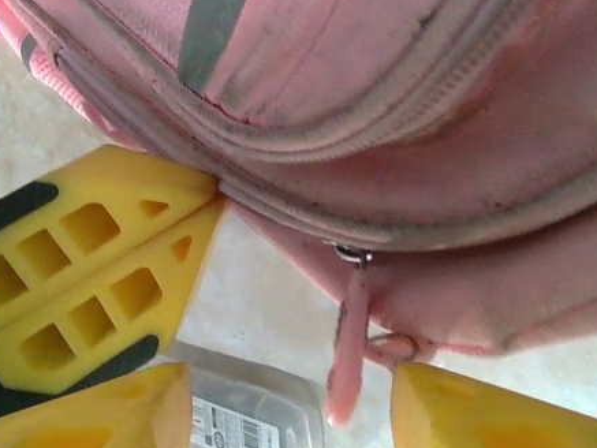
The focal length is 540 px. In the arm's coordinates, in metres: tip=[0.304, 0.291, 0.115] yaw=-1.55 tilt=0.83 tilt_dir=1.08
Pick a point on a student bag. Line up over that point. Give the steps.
Student bag: pixel (398, 17)
Spot straight below the gripper: (374, 349)
Gap right in the picture ≈ 0.013 m
Gap up in the picture ≈ 0.063 m
Picture right, in the arm's axes = (cos(yaw), sin(yaw)) = (cos(-1.55), sin(-1.55)) = (0.021, -1.000)
Picture up, in the arm's axes = (-sin(yaw), cos(yaw)) = (1.000, 0.021)
Move = gap right × picture right + gap up × picture up = 0.013 × (0.021, -1.000) + 0.063 × (1.000, 0.021) = (0.063, -0.012) m
Target = tip + move = (0.304, 0.291) + (0.063, -0.012) = (0.367, 0.279) m
Length of the move = √(0.063² + (-0.012)²) = 0.064 m
Lined up already (within 0.02 m)? 0.064 ≥ 0.02, so no
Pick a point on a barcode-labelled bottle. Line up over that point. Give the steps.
Barcode-labelled bottle: pixel (254, 426)
Spot straight below the gripper: (374, 349)
Gap right in the picture ≈ -0.102 m
Gap up in the picture ≈ -0.080 m
Picture right, in the arm's axes = (cos(yaw), sin(yaw)) = (cos(-1.55), sin(-1.55)) = (0.021, -1.000)
Picture up, in the arm's axes = (-sin(yaw), cos(yaw)) = (1.000, 0.021)
Move = gap right × picture right + gap up × picture up = -0.102 × (0.021, -1.000) + (-0.080) × (1.000, 0.021) = (-0.082, 0.100) m
Target = tip + move = (0.304, 0.291) + (-0.082, 0.100) = (0.222, 0.391) m
Length of the move = √((-0.082)² + 0.100²) = 0.129 m
Lined up already (within 0.02 m)? 0.129 ≥ 0.02, so no
